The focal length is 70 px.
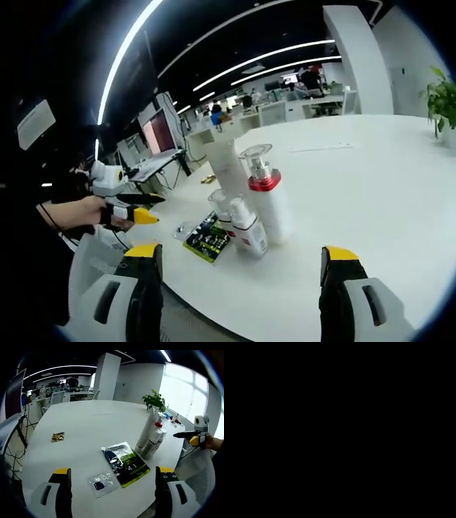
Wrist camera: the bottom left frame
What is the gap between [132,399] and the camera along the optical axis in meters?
2.863

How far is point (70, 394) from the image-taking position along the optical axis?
1780 millimetres

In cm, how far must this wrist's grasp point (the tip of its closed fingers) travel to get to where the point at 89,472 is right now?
10.9

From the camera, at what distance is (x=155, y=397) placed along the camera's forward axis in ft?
2.722

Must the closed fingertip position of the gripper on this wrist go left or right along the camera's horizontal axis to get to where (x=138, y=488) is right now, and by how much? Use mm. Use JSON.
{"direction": "right", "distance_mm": 76}

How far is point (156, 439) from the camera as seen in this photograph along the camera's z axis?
206 mm

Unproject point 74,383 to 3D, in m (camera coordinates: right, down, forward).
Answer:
(-2.233, -2.864, 3.078)

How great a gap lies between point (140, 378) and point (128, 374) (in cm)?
78.8

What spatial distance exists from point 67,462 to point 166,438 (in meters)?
0.588

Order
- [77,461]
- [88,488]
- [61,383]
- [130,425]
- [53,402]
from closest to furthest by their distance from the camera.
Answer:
[88,488]
[77,461]
[130,425]
[53,402]
[61,383]

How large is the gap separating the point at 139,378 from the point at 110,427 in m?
3.122

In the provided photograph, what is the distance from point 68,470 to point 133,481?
0.182m

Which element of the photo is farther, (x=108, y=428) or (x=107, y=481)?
(x=108, y=428)

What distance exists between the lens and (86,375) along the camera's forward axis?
399.5 centimetres

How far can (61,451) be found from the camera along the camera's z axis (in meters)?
0.217

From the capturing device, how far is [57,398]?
1141 millimetres

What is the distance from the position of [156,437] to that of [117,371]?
332.9cm

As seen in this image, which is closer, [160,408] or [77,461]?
[77,461]

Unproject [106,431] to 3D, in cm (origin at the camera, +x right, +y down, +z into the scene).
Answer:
(-3.2, -0.9, 36.9)

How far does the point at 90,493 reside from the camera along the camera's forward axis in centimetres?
13.4

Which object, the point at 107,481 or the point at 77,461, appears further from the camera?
the point at 77,461

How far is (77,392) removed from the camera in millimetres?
2123

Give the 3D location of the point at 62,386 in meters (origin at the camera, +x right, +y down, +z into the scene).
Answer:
(-2.999, -2.803, 2.936)

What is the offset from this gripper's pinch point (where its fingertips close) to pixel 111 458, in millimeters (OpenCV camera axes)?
(-4, 31, 115)

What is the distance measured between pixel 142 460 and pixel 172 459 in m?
0.194

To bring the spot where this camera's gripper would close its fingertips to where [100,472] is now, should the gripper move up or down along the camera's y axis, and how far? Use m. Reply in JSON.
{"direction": "down", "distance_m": 0.063}

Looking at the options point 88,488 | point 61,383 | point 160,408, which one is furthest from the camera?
point 61,383
